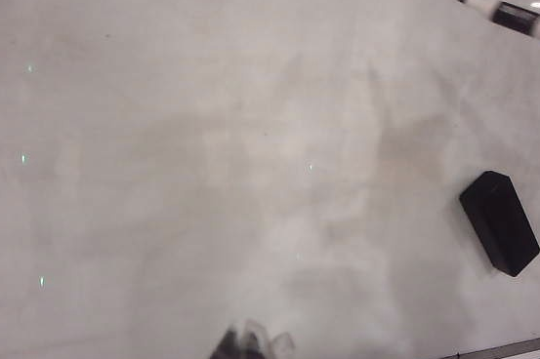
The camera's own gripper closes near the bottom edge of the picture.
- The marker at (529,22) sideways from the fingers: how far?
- 16.3 centimetres to the right
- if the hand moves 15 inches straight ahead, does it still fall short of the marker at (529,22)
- nope
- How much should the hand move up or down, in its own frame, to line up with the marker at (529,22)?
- 2.4 centimetres up
